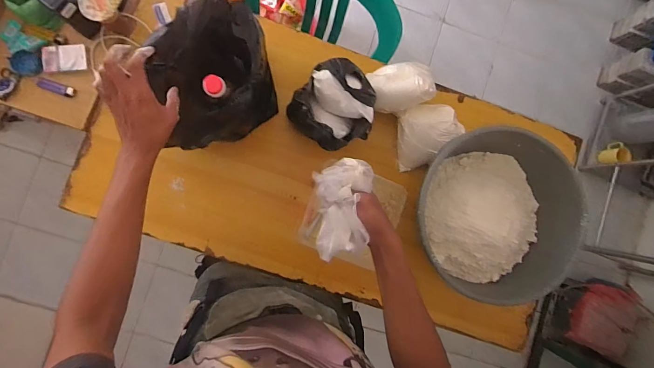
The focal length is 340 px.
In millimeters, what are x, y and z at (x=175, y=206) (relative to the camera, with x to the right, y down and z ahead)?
(-357, 52, 815)

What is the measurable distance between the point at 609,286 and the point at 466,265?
123.3 centimetres

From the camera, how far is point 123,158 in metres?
0.527

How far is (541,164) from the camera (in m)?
0.783

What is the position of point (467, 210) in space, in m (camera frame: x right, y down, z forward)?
(0.314, 0.059, 0.767)

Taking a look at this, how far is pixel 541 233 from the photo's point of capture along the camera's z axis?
0.850 m

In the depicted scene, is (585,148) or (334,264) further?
(585,148)

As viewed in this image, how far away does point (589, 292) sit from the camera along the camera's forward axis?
5.106 feet

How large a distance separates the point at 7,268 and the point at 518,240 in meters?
1.919

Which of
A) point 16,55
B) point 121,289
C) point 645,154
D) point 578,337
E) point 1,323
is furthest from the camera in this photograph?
point 645,154

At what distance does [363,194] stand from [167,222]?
1.678 ft

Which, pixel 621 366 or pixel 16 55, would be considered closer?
pixel 16 55

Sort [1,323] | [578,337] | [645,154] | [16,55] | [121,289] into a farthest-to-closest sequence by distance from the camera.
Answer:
[645,154]
[578,337]
[1,323]
[16,55]
[121,289]

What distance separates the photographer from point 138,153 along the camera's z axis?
20.67 inches

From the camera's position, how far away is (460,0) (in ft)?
5.525

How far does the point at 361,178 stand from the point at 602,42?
1.931 m

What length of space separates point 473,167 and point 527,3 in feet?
4.788

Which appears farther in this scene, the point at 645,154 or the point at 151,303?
the point at 645,154

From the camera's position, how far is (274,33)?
0.847 meters

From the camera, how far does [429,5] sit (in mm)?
1673

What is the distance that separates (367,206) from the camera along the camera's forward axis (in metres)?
0.536

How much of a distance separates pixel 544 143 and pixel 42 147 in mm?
1837

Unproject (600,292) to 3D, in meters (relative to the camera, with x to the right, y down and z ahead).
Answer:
(1.220, 0.483, 1.537)
